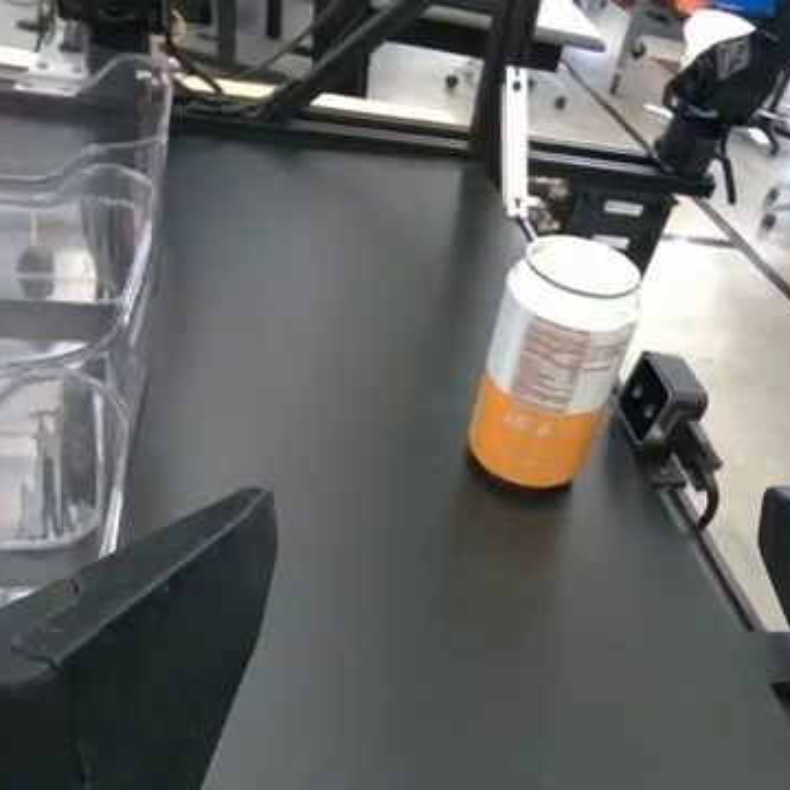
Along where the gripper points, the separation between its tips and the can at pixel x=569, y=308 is 21.5cm.
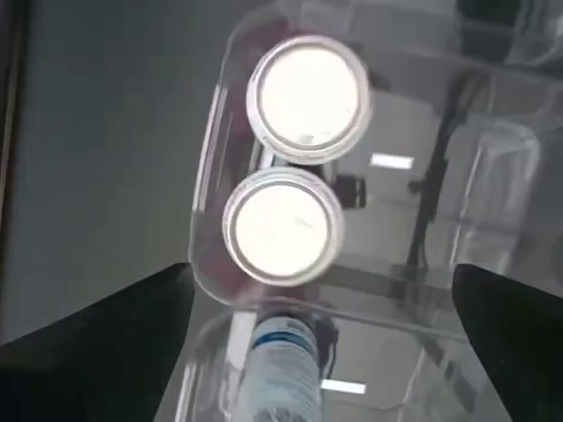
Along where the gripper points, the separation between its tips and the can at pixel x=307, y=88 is 9.6cm.
